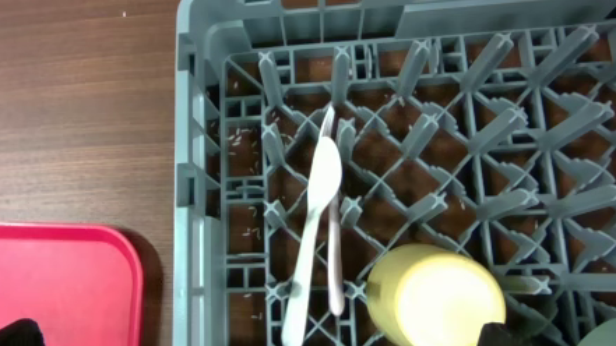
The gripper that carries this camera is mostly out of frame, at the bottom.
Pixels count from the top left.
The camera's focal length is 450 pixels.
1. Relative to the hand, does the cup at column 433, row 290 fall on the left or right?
Looks like right.
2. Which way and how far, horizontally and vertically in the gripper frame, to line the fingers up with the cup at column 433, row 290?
Go 0.092 meters to the right and 0.084 meters down.
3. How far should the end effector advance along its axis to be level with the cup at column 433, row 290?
0.123 meters more.
